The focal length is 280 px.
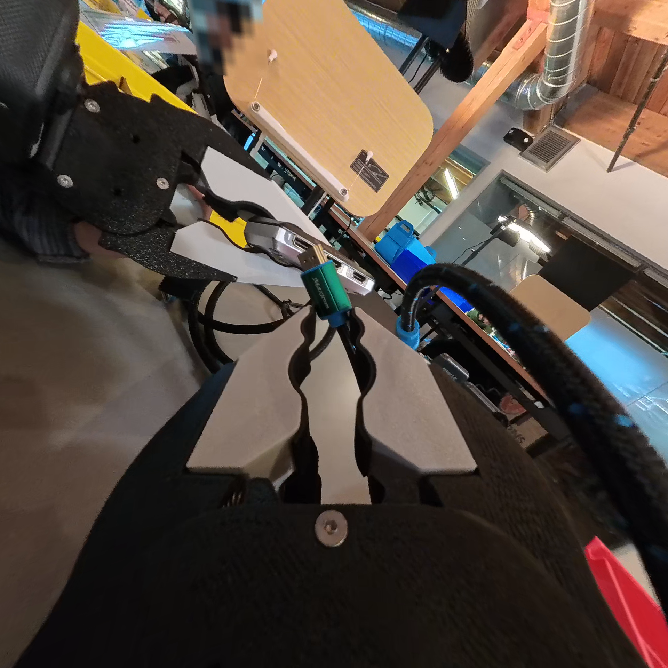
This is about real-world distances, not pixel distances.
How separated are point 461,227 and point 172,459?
441.9 centimetres

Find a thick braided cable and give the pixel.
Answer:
(542, 343)

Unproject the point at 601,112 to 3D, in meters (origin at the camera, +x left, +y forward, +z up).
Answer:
(-2.840, 2.981, 2.352)

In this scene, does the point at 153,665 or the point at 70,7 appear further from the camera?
the point at 70,7

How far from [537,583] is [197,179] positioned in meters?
0.221

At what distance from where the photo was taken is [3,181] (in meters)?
0.147

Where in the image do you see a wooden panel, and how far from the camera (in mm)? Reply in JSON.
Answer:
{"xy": [325, 108], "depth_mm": 488}

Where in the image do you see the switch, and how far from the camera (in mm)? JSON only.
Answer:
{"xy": [289, 238], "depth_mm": 163}

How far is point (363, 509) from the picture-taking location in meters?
0.053

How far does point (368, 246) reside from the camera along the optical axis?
1998 millimetres

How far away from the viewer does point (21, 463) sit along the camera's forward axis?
0.374 ft

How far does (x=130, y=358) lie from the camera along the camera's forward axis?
0.180 meters

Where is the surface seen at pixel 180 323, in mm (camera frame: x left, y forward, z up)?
(128, 233, 9)

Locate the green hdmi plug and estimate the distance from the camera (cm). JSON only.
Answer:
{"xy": [325, 289], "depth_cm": 13.8}

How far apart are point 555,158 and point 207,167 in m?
4.436

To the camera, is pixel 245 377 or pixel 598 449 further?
pixel 245 377

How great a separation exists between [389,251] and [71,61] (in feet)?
7.379

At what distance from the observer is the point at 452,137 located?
2612 mm

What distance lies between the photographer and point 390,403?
8.0 centimetres

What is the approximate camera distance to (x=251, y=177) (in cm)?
17.9
